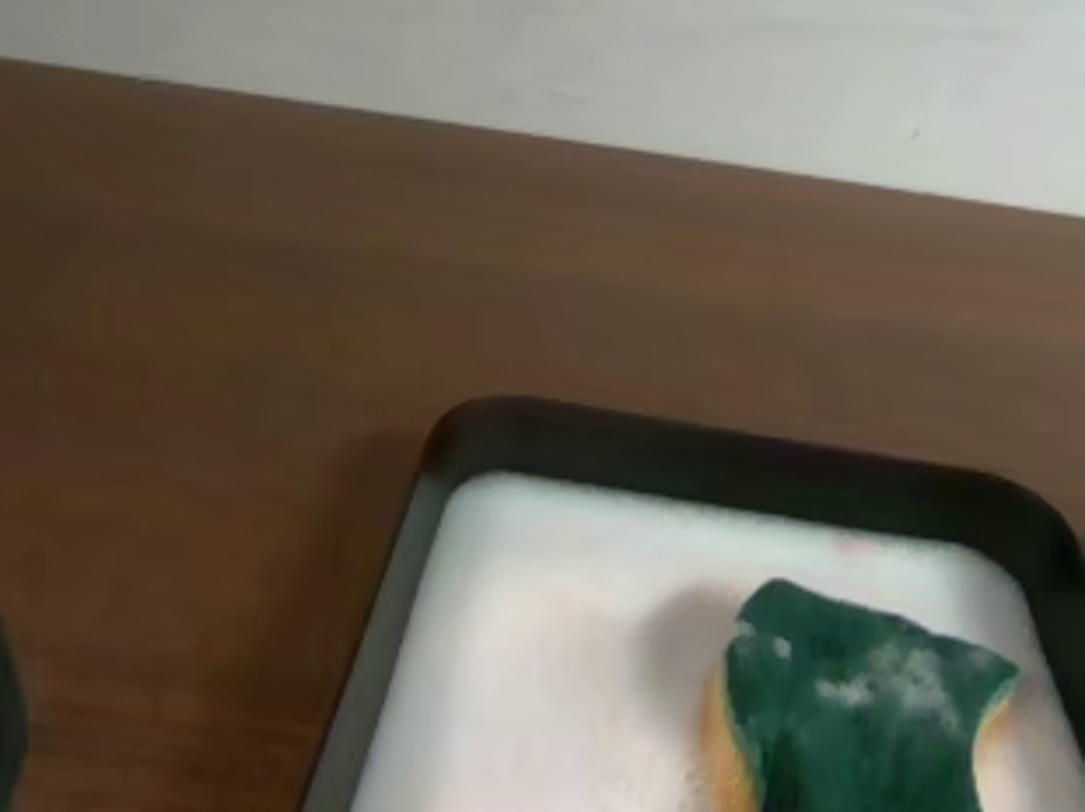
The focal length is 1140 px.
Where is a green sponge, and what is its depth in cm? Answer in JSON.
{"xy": [855, 701], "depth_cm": 26.5}
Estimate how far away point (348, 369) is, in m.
0.41
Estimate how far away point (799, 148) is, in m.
0.59
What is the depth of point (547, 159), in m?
0.58
